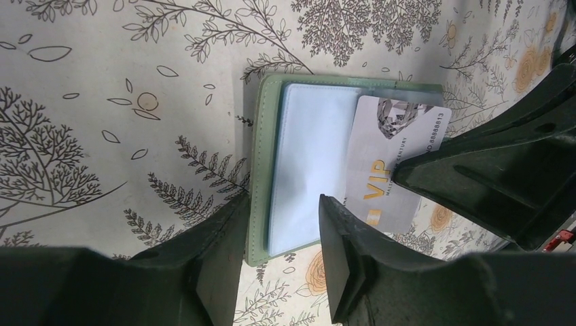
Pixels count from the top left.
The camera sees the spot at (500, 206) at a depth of 17.5 centimeters.
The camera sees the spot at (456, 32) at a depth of 21.3 centimeters.
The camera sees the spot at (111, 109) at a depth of 10.8 centimeters.
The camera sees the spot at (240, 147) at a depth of 14.2 centimeters.
